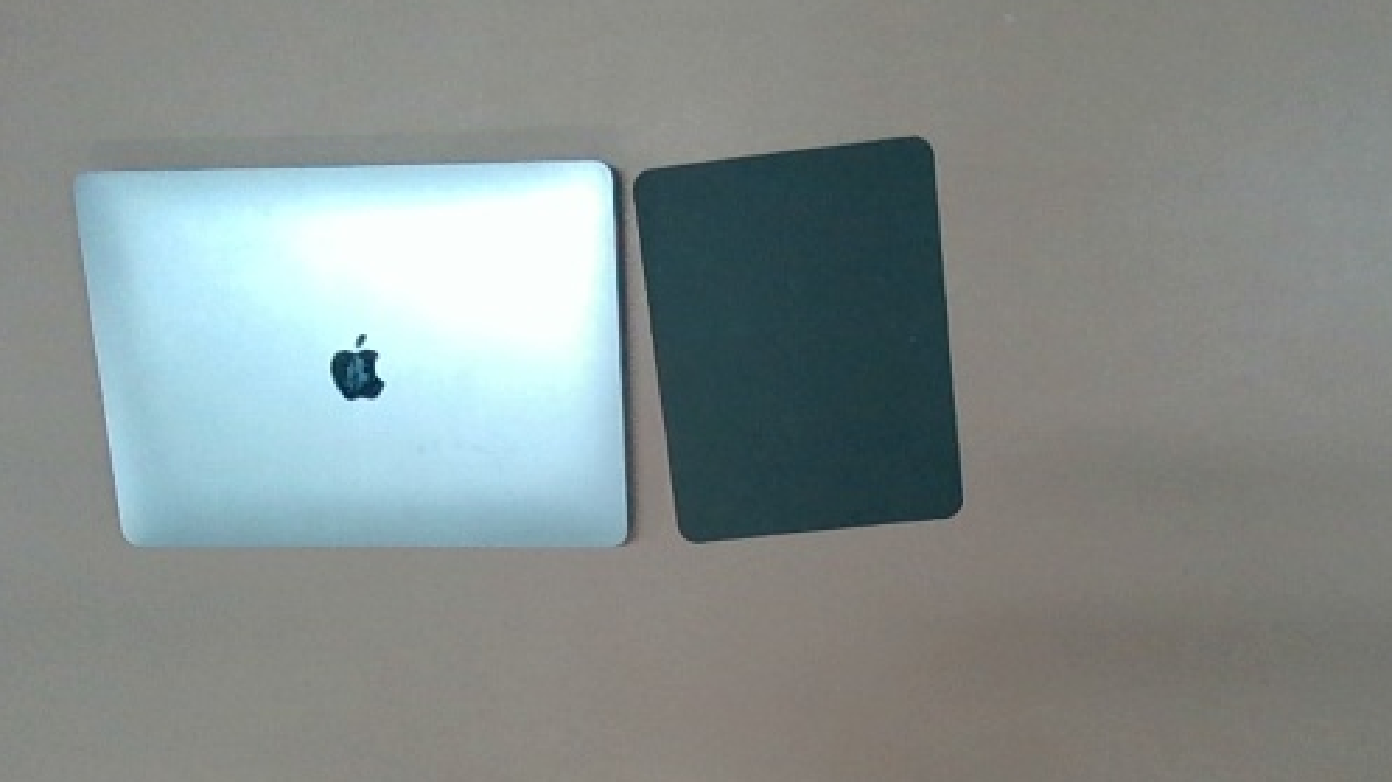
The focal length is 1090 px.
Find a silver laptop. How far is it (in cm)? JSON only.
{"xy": [368, 354], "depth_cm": 60.4}
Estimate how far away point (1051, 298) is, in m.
0.59
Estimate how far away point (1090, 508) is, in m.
0.61
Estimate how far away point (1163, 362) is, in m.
0.60
